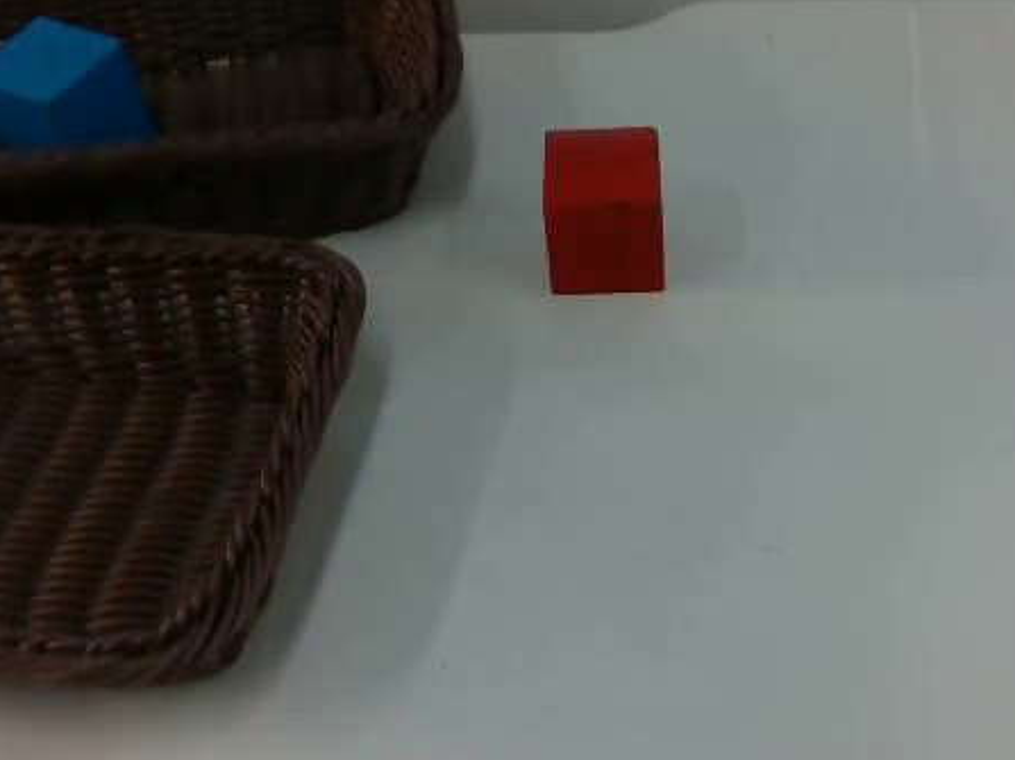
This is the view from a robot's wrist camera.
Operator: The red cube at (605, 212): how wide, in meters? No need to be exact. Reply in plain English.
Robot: Width-wise, the red cube at (605, 212) comes in at 0.05 meters.
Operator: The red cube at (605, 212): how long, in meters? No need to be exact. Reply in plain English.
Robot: The overall length of the red cube at (605, 212) works out to 0.07 meters.
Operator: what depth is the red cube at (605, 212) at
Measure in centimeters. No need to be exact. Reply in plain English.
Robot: From the lens, the red cube at (605, 212) is about 56 centimeters away.
